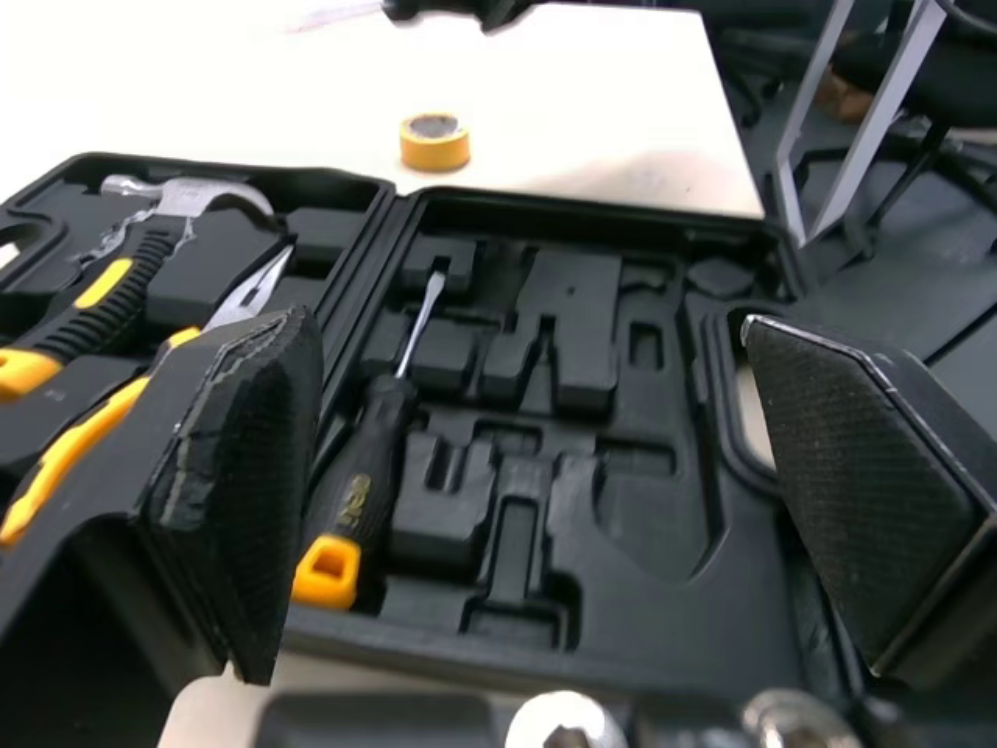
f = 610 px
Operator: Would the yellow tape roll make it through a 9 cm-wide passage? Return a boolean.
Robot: True
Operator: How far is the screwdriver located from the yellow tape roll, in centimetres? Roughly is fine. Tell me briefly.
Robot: They're about 27 cm apart.
